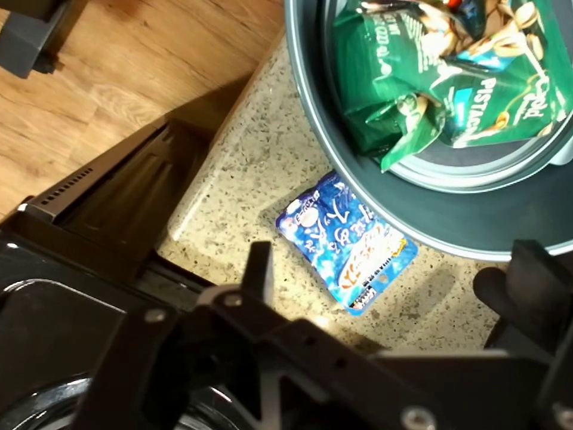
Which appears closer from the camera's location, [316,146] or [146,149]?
[316,146]

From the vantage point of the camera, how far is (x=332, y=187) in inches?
14.18

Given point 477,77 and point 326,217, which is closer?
point 477,77

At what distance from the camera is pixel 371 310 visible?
408 millimetres

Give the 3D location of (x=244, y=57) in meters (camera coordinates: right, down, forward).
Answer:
(-0.106, -0.400, 1.122)

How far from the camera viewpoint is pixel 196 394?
333 millimetres

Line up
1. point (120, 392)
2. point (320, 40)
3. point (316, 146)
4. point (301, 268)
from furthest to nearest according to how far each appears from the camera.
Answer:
point (301, 268)
point (316, 146)
point (320, 40)
point (120, 392)

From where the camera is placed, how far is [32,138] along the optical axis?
1.126 meters

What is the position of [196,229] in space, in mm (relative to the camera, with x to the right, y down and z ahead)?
(-73, 11, 362)

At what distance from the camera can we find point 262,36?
111.0cm

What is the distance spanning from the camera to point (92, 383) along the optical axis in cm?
8.8

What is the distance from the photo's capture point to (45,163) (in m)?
1.149

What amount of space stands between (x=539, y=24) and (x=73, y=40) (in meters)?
1.084

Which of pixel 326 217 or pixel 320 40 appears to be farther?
pixel 326 217

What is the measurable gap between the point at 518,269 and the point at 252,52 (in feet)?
3.523

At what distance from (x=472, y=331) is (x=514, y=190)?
177 mm

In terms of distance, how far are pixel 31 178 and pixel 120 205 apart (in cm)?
88.4

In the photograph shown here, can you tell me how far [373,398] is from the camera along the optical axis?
7.3 cm

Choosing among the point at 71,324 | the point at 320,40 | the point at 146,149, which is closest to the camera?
the point at 320,40

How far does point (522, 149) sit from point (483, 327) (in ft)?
0.650

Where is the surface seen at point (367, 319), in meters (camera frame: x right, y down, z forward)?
(0.077, 0.099, 0.410)

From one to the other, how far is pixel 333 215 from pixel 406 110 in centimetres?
12.9

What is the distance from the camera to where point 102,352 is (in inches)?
12.38
